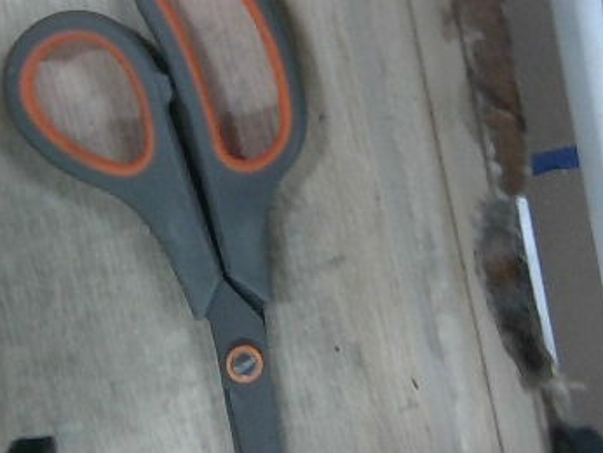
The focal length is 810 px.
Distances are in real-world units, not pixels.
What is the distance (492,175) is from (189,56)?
0.297 ft

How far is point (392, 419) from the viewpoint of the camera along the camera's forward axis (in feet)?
0.814

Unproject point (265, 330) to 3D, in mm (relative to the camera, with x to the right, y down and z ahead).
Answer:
(-11, 30, 239)

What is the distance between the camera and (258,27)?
0.723 ft

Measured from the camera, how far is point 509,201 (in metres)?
0.173

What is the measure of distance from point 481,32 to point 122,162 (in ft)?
0.344

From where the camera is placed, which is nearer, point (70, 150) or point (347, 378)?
point (70, 150)

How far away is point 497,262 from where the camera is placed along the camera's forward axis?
19.0 centimetres

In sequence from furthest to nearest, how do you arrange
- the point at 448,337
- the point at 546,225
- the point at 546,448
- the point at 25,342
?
the point at 546,225, the point at 25,342, the point at 448,337, the point at 546,448

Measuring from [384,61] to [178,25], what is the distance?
5.7cm

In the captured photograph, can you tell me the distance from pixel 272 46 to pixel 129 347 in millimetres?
95

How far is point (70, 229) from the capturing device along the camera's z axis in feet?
0.742

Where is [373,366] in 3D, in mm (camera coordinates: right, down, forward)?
(21, 41, 245)

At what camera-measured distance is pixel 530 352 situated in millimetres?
185

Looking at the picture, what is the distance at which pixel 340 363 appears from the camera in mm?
243

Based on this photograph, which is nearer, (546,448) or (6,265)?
(546,448)

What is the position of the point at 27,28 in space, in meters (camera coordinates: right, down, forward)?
(-0.075, -0.054, 0.213)

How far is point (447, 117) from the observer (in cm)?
18.5

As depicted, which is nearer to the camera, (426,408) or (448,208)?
(448,208)

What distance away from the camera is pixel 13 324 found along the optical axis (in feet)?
0.749

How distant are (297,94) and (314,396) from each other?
89 mm

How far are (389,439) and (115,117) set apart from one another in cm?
12.4

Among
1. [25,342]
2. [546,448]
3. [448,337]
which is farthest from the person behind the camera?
[25,342]
